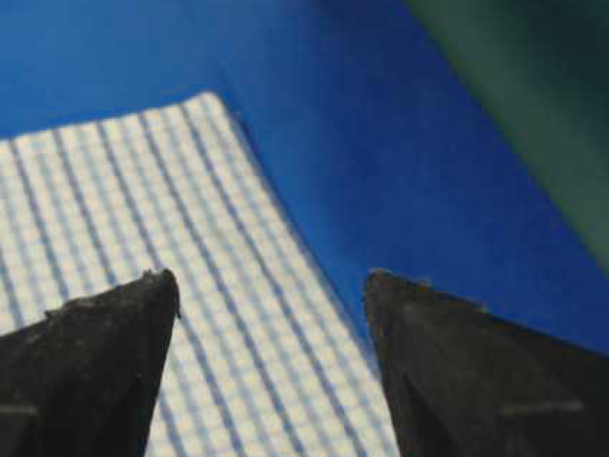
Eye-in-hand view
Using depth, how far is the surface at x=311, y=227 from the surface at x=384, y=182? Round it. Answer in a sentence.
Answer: In the real scene, the surface at x=311, y=227 and the surface at x=384, y=182 are separated by 0.06 meters, point to point.
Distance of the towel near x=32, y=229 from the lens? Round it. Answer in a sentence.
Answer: The distance from the camera to the towel near x=32, y=229 is 0.52 meters.
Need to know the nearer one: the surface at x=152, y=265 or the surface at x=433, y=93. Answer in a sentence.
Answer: Of the surface at x=433, y=93 and the surface at x=152, y=265, the one nearer the lens is the surface at x=152, y=265.
